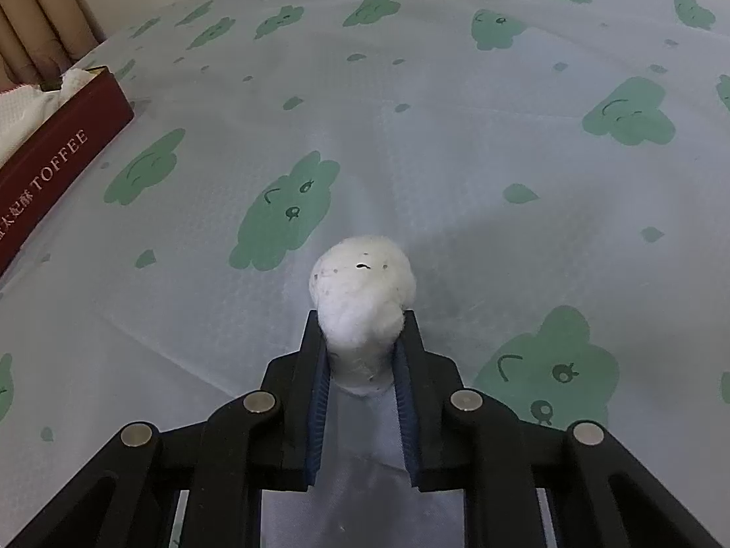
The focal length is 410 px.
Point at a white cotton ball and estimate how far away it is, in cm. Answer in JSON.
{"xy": [360, 285], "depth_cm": 10.7}
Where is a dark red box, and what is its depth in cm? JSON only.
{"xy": [100, 97], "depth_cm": 26.6}
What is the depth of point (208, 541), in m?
0.044
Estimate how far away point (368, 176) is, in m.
0.184
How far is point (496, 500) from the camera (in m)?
0.050
